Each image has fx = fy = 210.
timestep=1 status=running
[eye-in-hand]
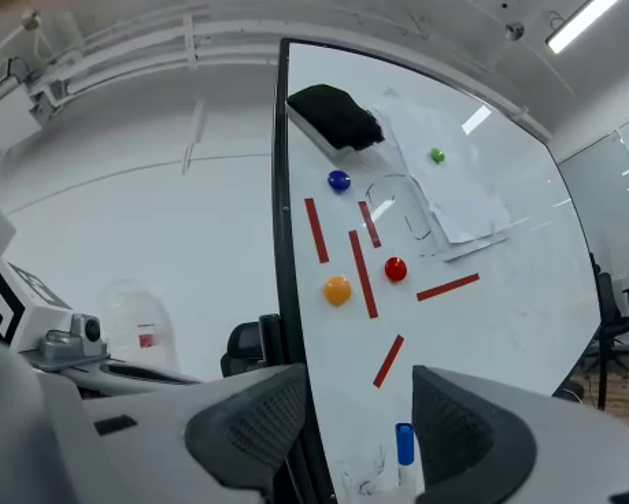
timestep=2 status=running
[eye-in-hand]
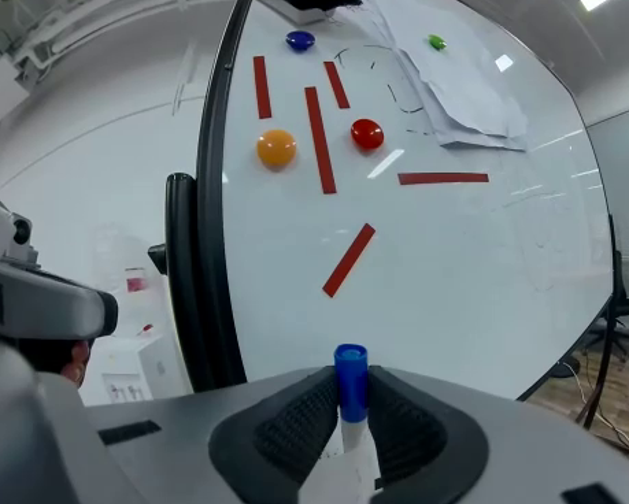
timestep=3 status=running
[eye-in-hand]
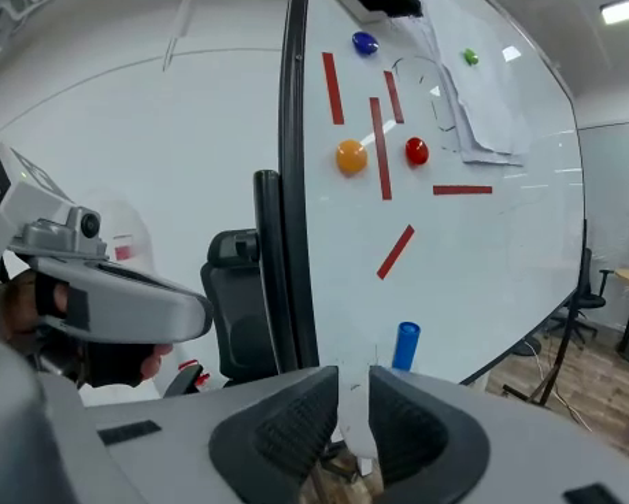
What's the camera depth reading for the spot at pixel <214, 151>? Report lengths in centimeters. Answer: 95.7 cm.
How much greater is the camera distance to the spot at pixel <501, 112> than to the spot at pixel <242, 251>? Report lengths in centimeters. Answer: 5.3 cm.
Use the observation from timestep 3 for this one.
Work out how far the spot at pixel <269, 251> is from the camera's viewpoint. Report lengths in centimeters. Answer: 16.0 cm.
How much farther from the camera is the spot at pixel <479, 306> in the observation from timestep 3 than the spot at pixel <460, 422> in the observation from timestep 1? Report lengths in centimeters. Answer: 19.8 cm.
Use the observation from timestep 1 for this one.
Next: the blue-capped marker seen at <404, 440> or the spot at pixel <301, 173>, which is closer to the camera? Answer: The blue-capped marker seen at <404, 440>.
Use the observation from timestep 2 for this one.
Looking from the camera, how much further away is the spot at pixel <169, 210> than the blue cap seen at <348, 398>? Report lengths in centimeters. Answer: 4.0 cm.
